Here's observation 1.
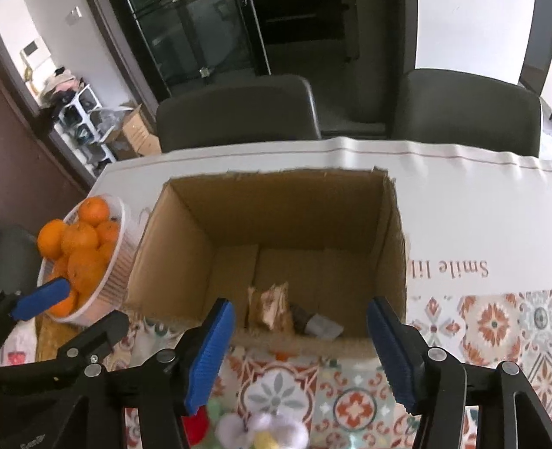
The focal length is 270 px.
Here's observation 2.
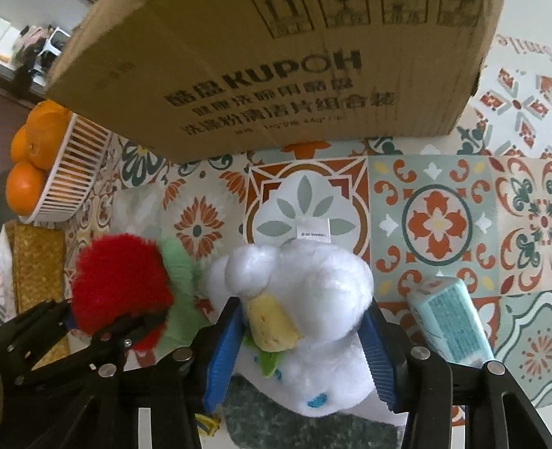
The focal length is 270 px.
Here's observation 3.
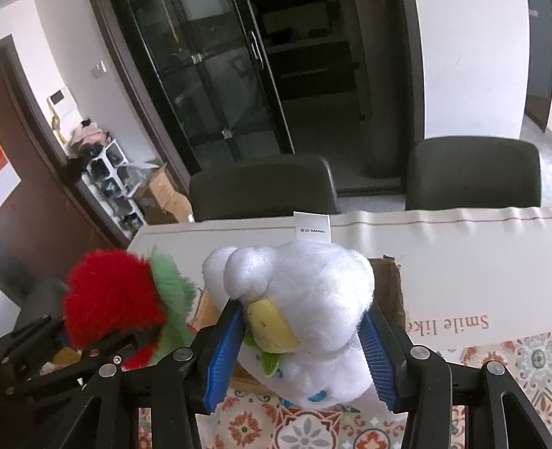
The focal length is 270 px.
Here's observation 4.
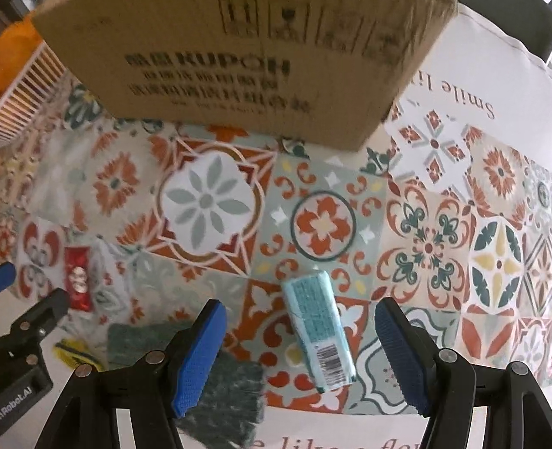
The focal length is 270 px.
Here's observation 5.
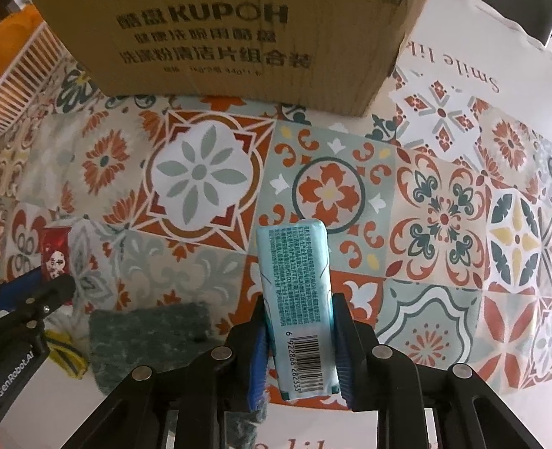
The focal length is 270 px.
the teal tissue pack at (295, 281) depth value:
9.4 cm
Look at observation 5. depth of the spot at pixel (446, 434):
4.5 cm
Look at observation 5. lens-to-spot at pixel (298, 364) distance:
9.3 cm
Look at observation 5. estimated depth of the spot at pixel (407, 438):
3.9 cm
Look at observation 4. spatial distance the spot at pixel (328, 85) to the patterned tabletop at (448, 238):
16.4 cm
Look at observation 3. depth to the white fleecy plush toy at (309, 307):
9.2 cm
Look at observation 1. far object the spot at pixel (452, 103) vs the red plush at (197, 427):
The spot at pixel (452, 103)
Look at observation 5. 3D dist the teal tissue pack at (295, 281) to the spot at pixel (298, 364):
3.3 cm
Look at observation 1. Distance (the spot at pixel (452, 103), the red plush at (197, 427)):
66.7 cm
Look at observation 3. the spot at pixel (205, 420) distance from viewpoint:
33.4 cm
